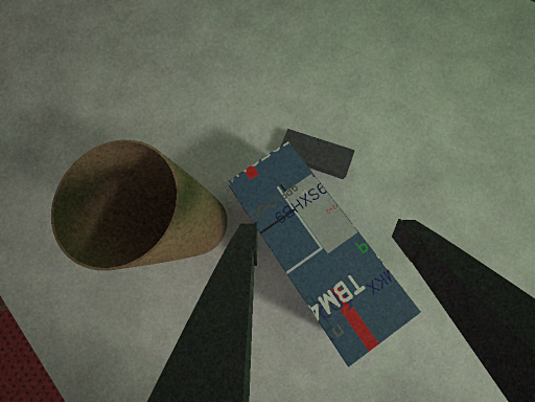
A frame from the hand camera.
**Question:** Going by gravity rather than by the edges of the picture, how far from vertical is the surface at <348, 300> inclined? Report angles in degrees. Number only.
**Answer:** 90

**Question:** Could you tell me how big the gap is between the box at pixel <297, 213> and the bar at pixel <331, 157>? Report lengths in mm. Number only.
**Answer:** 7

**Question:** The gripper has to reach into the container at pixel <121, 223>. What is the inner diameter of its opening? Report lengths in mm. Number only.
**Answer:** 78

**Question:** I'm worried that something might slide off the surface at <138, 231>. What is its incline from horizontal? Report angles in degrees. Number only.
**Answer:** 88

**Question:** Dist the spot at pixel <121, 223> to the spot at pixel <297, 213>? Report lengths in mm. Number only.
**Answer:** 154

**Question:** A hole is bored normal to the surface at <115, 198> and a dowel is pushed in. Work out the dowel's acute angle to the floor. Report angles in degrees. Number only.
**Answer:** 1

